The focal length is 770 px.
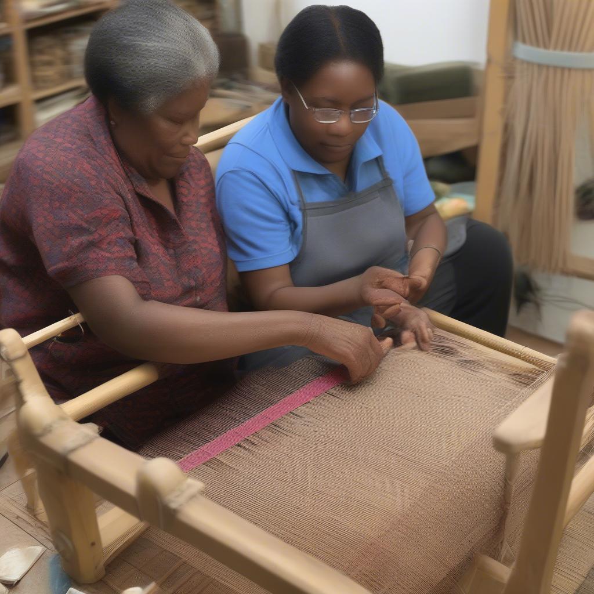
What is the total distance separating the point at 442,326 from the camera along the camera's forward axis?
1.75 meters

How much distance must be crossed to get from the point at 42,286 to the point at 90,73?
15.7 inches

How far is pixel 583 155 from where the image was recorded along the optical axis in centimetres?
246

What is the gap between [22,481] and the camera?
126 centimetres

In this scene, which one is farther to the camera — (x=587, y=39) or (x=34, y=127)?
(x=34, y=127)

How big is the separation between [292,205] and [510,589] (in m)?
0.93

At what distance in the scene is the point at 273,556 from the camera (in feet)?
2.66

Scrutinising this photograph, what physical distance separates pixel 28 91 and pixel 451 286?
191 centimetres

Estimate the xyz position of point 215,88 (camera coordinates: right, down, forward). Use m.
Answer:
(-0.34, -0.88, 3.23)

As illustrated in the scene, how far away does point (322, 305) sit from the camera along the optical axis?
5.33 feet

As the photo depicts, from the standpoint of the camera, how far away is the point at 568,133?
2.40 m

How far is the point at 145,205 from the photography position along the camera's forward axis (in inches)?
55.2

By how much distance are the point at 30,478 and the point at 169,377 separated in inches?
13.6

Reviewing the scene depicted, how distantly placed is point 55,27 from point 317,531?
2.75 meters

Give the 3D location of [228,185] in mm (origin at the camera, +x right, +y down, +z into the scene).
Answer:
(-144, -235, 1613)

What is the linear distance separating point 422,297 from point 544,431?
111 centimetres

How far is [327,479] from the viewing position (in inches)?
48.1

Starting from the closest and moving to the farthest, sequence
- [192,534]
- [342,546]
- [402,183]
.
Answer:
[192,534]
[342,546]
[402,183]

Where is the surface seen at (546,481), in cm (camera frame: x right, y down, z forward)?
(28, 21, 87)

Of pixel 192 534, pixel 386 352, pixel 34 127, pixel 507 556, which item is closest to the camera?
pixel 192 534

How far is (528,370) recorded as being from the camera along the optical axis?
157 centimetres

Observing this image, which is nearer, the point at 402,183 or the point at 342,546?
the point at 342,546

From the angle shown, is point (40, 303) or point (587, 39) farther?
point (587, 39)
